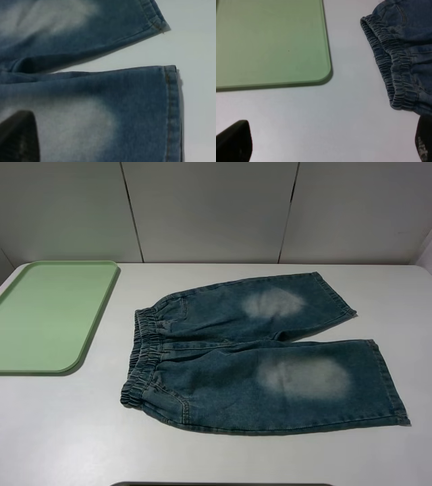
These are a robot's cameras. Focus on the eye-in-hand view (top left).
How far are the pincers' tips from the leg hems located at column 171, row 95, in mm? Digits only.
340

